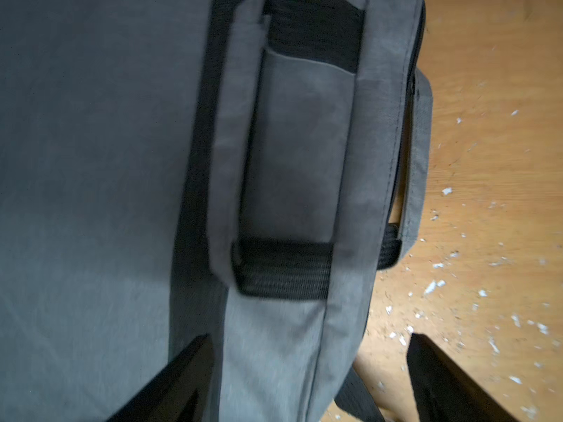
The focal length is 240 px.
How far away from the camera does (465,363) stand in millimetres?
199

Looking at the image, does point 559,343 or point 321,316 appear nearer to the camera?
point 321,316

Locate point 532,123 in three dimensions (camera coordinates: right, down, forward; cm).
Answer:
(21.1, -6.9, 18.1)

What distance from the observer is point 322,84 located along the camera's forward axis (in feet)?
0.438

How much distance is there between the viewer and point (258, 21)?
0.418 feet

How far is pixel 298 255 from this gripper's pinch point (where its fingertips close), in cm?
5.5

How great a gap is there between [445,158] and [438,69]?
69 mm

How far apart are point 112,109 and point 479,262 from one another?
286mm

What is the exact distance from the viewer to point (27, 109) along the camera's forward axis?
14.1 centimetres

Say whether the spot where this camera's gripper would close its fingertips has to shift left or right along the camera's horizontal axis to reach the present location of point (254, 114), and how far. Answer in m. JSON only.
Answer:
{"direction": "left", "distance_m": 0.023}

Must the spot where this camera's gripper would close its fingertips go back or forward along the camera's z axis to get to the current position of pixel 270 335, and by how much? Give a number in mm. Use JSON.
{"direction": "forward", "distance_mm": 51}

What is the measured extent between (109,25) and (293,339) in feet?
0.643

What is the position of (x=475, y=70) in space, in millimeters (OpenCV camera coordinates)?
(162, -110, 183)

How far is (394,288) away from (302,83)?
0.172m

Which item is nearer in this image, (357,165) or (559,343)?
(357,165)

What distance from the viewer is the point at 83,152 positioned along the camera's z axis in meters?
0.138

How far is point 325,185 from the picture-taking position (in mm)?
141

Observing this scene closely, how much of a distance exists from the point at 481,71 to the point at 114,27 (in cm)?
26.1

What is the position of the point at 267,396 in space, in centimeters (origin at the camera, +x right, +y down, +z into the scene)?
(-0.8, 10.8, 14.8)

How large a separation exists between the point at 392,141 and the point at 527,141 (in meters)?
0.150

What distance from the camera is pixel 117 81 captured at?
5.33 inches

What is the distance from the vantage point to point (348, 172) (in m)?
0.139

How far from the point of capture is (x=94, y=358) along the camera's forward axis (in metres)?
0.146

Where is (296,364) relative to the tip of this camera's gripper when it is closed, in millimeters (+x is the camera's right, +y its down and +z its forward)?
(2, 39, 51)

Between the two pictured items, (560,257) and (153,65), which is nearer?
(153,65)
